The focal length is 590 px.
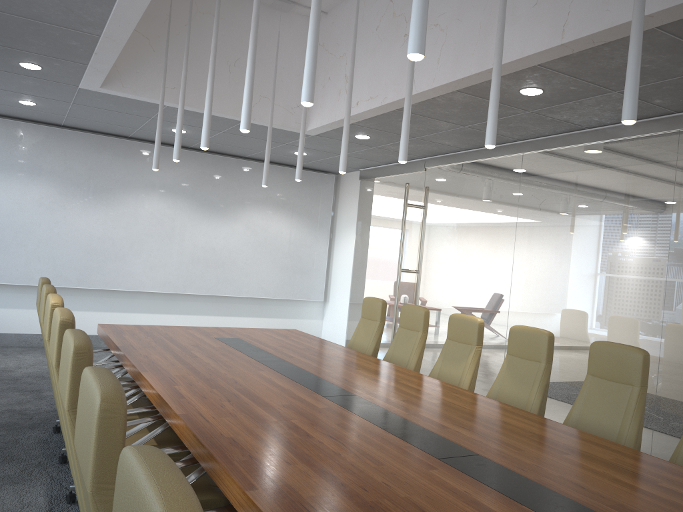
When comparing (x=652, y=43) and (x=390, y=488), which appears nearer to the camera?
(x=390, y=488)

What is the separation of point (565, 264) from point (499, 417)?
3.43 meters

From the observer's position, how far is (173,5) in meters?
7.04

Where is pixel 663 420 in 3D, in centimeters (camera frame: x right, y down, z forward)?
(303, 154, 556)

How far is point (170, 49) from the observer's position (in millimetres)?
7048

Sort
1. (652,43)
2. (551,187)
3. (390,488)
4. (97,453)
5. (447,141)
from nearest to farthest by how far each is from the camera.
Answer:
(97,453)
(390,488)
(652,43)
(551,187)
(447,141)

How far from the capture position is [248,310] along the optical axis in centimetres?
1102

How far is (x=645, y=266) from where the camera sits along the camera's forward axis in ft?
19.2

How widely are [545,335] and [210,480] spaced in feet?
8.97

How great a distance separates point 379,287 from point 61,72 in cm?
578

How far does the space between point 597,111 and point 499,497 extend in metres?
4.59

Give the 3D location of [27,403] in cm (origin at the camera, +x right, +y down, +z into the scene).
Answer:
(-331, 155, 623)

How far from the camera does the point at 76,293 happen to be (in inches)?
378

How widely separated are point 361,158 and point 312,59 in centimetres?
656

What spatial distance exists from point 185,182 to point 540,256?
608 cm

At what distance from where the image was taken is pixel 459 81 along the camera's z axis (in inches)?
208

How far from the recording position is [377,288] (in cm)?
1007

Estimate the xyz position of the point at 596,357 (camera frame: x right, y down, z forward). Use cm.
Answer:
(182, 72, 421)

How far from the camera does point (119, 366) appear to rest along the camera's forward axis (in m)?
5.06

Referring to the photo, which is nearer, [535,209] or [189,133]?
[535,209]

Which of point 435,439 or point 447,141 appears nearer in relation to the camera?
point 435,439

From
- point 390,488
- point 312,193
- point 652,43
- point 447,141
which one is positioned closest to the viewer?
point 390,488

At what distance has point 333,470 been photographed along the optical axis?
8.39 ft
